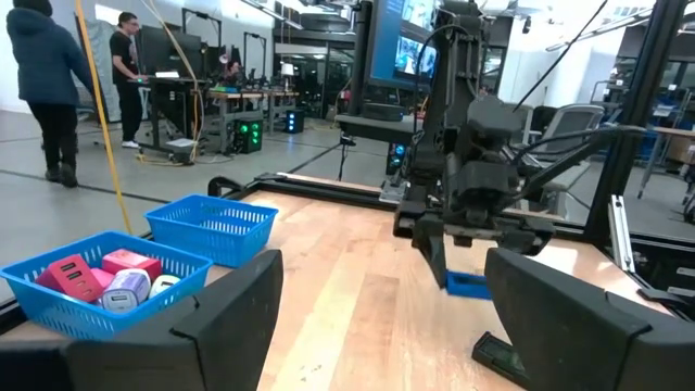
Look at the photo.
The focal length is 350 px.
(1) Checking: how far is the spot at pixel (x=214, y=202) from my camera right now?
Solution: The camera is 55.8 cm from the spot at pixel (x=214, y=202).
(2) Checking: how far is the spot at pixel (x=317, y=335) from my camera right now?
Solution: The camera is 36.2 cm from the spot at pixel (x=317, y=335).
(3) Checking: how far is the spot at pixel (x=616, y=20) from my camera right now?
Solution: The camera is 361.6 cm from the spot at pixel (x=616, y=20).
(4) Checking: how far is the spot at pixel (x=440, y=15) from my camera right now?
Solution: The camera is 57.9 cm from the spot at pixel (x=440, y=15).
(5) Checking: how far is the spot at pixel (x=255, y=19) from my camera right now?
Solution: The camera is 458.6 cm from the spot at pixel (x=255, y=19).
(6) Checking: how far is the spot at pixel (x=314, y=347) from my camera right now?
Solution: The camera is 34.4 cm from the spot at pixel (x=314, y=347).
